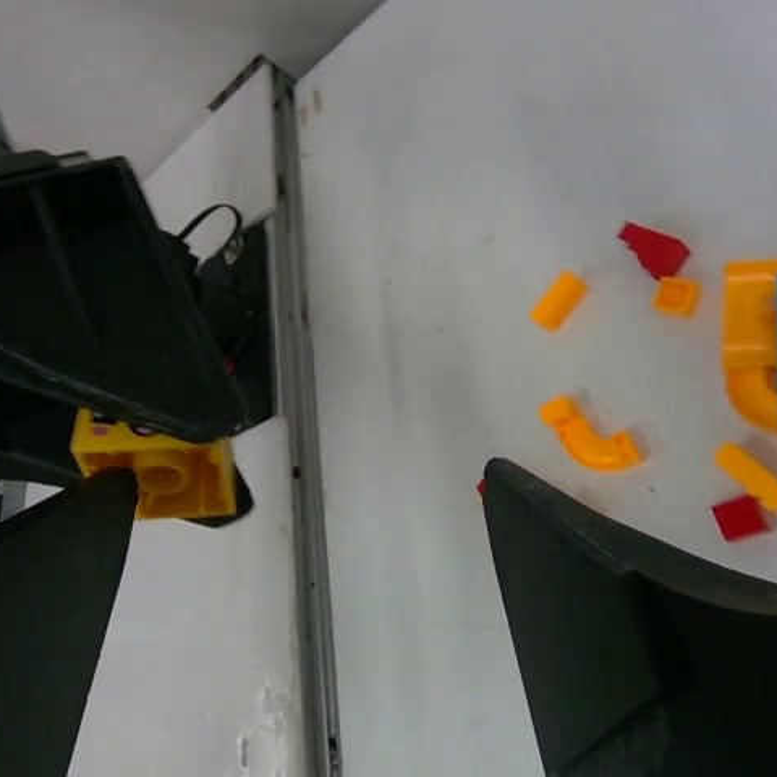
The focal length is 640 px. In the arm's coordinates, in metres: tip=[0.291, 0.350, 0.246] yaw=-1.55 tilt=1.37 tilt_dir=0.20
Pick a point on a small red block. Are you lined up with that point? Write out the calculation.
Small red block: at (738, 517)
Spot straight below the gripper: (307, 475)
Gap right in the picture: about 0.051 m
Gap up in the picture: about 0.018 m (as if seen from straight overhead; perspective puts the point's pixel below the landing spot)
Picture right, in the arm's axes = (cos(yaw), sin(yaw)) = (cos(-1.55), sin(-1.55)) = (0.021, -1.000)
Picture up, in the arm's axes = (-sin(yaw), cos(yaw)) = (1.000, 0.021)
Move = gap right * picture right + gap up * picture up = 0.051 * (0.021, -1.000) + 0.018 * (1.000, 0.021) = (0.019, -0.051) m
New position = tip + move = (0.291, 0.350) + (0.019, -0.051) = (0.310, 0.299) m
Distance to move = sqrt(0.019^2 + (-0.051)^2) = 0.054 m
Lined up (within 0.02 m)? 0.054 >= 0.02, so no
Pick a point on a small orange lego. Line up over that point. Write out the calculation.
Small orange lego: at (677, 295)
Spot straight below the gripper: (307, 475)
Gap right in the picture: about 0.053 m
Gap up in the picture: about 0.123 m
Picture right, in the arm's axes = (cos(yaw), sin(yaw)) = (cos(-1.55), sin(-1.55)) = (0.021, -1.000)
Picture up, in the arm's axes = (-sin(yaw), cos(yaw)) = (1.000, 0.021)
Move = gap right * picture right + gap up * picture up = 0.053 * (0.021, -1.000) + 0.123 * (1.000, 0.021) = (0.124, -0.050) m
New position = tip + move = (0.291, 0.350) + (0.124, -0.050) = (0.415, 0.300) m
Distance to move = sqrt(0.124^2 + (-0.050)^2) = 0.134 m
Lined up before the move (within 0.02 m)? 0.134 >= 0.02, so no
